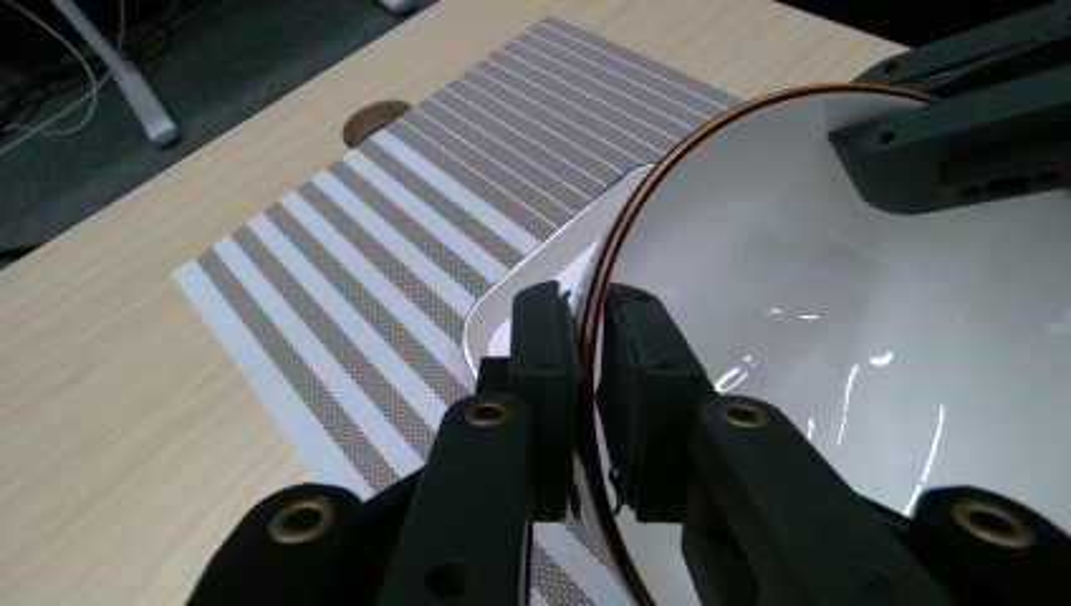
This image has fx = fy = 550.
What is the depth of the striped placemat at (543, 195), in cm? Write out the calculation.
True size ≈ 29.9 cm
Edge pixels: (260, 394), (703, 85)
Size in the image = sqrt((703 - 260)^2 + (394 - 85)^2) = 540 px
Distance from the camera = focal length * true size / size in the image = 550 * 29.9 / 540 = 30.5 cm
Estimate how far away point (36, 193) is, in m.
1.36
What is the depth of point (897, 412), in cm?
13.2
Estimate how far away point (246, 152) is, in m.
0.36
